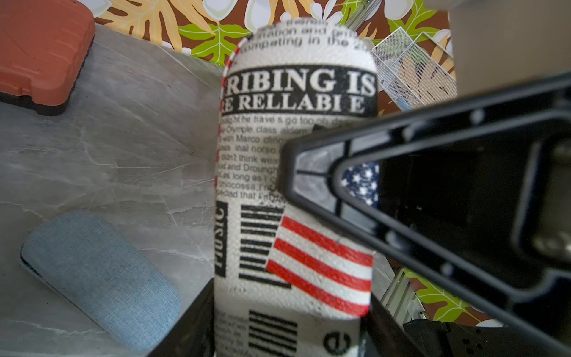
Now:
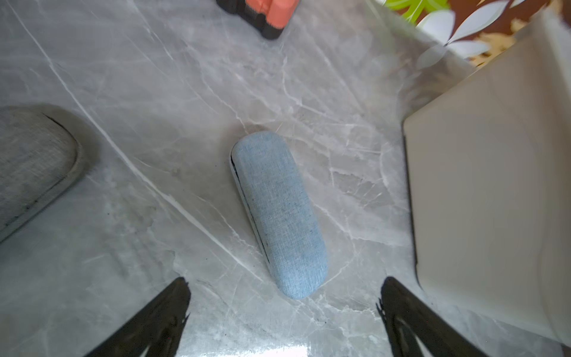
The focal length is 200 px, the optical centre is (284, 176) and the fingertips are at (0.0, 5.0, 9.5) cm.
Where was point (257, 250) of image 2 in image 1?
[96, 330]
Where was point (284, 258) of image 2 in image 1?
[121, 321]
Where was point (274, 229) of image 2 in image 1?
[101, 302]
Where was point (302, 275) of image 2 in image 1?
[149, 323]
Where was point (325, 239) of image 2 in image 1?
[177, 276]
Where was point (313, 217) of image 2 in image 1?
[149, 267]
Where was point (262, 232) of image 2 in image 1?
[88, 312]
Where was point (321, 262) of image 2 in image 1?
[169, 300]
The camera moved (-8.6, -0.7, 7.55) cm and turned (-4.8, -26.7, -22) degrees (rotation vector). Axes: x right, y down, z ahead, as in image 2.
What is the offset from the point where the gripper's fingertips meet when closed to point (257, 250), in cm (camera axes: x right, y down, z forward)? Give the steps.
In image 1: (96, 330)
Lens distortion: small
With the camera's turn undone = (96, 330) rotated by (4.8, 26.7, 22) degrees = (202, 227)
Shift in x = 202 - 257 = -55 px
Pixels from centre = 202 - 284 = -82 px
Depth = (focal length * move right - pixels from centre * move ahead) / shift = (200 * (-8.6) - (-82) * 7.55) / (-55) = (-1720 - (-619.1)) / (-55) = -1100.9 / (-55) = 20.0 cm
Right of the camera ≈ -2.7 cm
Down from the camera ≈ 6.9 cm
Offset = (right, down, depth) - fingertips = (-2.7, 6.9, 20.0) - (0.0, 5.0, 9.5) = (-2.7, 1.9, 10.5) cm
Would the fingertips close on that exact spot? no
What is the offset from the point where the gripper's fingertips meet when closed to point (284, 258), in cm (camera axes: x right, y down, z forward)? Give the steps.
In image 1: (121, 321)
Lens distortion: small
With the camera's turn undone = (121, 321) rotated by (4.8, 26.7, 22) degrees = (215, 231)
Shift in x = 215 - 284 = -69 px
Pixels from centre = 215 - 284 = -69 px
Depth = (focal length * move right - pixels from centre * move ahead) / shift = (200 * (-8.6) - (-69) * 7.55) / (-69) = (-1720 - (-520.95)) / (-69) = -1199.05 / (-69) = 17.4 cm
Right of the camera ≈ 0.0 cm
Down from the camera ≈ 6.7 cm
Offset = (right, down, depth) - fingertips = (0.0, 6.7, 17.4) - (0.0, 5.0, 9.5) = (0.0, 1.7, 7.9) cm
Would the fingertips close on that exact spot? no
